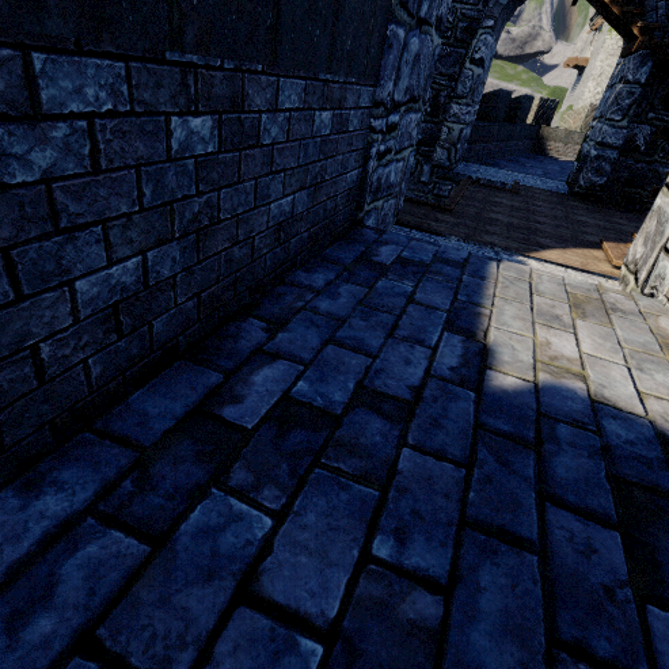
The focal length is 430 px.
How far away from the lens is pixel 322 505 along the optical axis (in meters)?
1.40

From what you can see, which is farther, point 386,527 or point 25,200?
point 386,527

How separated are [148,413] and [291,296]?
129 centimetres

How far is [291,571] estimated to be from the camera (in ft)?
3.93

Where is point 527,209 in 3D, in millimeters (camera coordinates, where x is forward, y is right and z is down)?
(8328, 3567, -2299)

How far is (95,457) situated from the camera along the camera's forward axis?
141 centimetres

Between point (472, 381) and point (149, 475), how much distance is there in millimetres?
1550

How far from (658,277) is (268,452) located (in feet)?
14.4

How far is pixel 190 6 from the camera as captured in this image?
147 centimetres

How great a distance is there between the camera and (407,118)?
15.6 feet

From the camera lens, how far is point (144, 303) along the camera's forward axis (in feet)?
5.53

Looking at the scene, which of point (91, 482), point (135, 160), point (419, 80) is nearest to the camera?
point (91, 482)

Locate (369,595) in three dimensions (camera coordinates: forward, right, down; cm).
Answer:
(119, 10, 73)

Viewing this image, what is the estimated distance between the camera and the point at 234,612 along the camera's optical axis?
3.55 feet

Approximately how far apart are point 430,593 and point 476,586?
0.14m

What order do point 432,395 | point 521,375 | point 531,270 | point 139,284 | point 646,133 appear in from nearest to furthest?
1. point 139,284
2. point 432,395
3. point 521,375
4. point 531,270
5. point 646,133

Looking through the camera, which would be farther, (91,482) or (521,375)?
(521,375)

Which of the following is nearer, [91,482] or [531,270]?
[91,482]

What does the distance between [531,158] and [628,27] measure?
30.7ft

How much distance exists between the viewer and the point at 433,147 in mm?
11080

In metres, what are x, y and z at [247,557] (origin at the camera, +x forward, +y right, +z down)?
(1.21, -0.25, 0.64)

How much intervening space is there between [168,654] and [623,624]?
124cm

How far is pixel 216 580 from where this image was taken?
1140 millimetres
